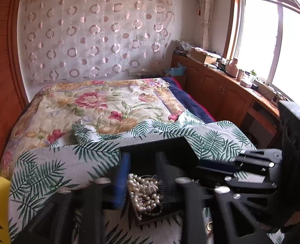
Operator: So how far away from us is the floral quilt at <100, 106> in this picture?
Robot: about 88.0 centimetres
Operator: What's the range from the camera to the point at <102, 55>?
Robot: about 161.9 centimetres
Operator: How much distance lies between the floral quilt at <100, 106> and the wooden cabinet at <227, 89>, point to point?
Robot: about 129.3 centimetres
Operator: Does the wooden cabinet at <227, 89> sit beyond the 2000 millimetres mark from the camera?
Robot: no
